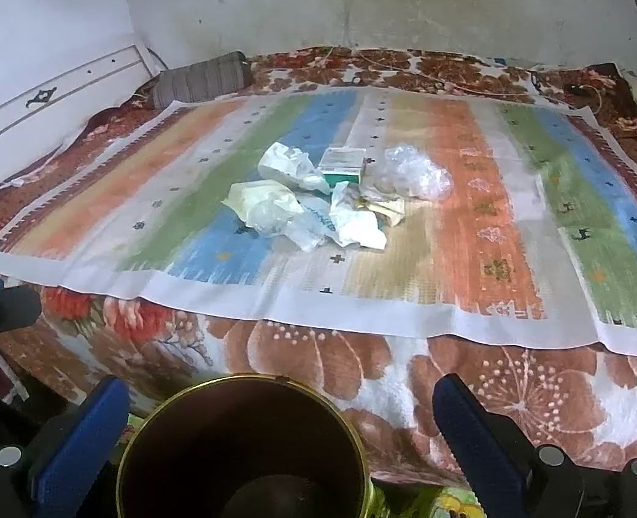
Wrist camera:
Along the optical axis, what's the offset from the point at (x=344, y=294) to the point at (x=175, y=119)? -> 66.1 cm
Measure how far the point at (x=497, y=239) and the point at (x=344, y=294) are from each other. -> 22.4 cm
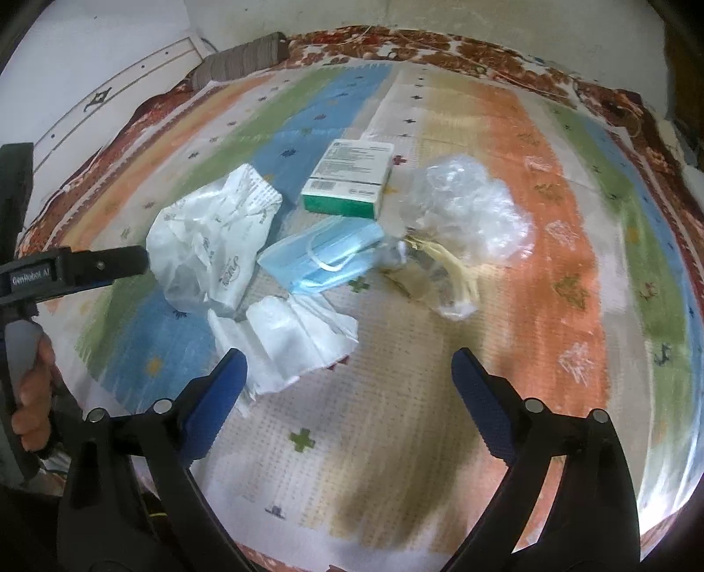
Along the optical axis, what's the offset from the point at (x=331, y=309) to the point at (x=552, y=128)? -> 16.9 cm
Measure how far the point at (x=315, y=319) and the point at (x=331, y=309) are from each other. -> 1.9 cm
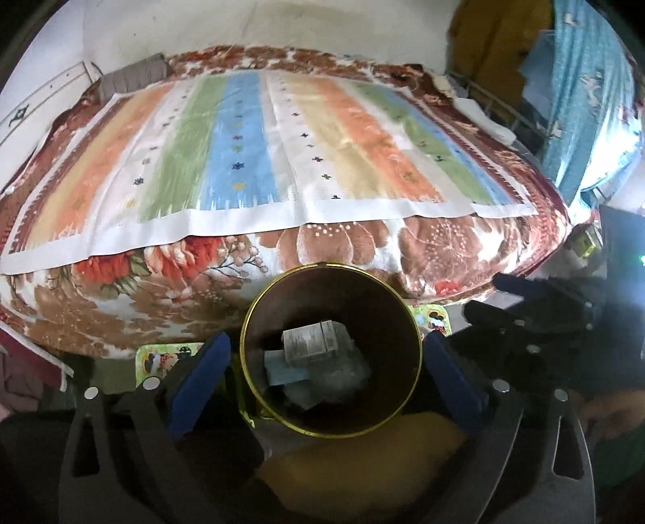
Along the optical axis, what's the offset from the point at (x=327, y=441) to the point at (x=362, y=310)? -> 14.6 cm
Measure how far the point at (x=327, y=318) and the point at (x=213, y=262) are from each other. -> 26.2 cm
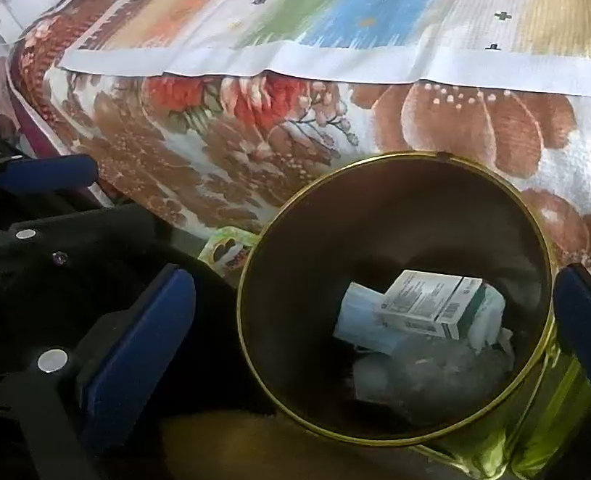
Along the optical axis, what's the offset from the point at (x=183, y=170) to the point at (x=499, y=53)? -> -33.3 cm
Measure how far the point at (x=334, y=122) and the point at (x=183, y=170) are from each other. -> 32.6 cm
